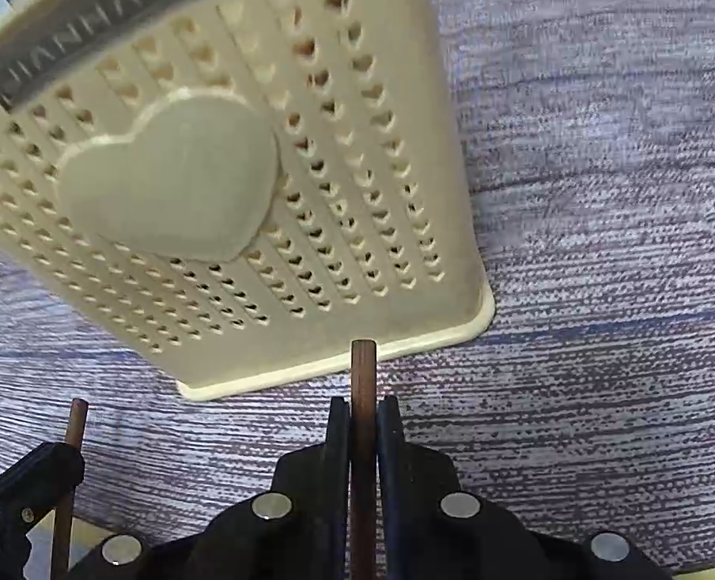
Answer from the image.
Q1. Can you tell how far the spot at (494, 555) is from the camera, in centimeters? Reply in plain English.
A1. The z-distance from the camera to the spot at (494, 555) is 6.2 centimeters.

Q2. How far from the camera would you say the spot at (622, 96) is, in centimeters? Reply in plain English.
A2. The spot at (622, 96) has a depth from the camera of 21.5 centimeters.

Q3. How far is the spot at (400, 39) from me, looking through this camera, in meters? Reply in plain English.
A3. Seen from the camera, the spot at (400, 39) lies at a depth of 0.083 meters.

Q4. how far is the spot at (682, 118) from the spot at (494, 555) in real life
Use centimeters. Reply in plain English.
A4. The spot at (494, 555) and the spot at (682, 118) sit about 23.1 centimeters from each other.

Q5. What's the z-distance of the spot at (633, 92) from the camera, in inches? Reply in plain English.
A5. The range from the camera to the spot at (633, 92) is 8.4 inches.

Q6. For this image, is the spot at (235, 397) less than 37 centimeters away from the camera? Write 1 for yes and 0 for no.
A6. 1

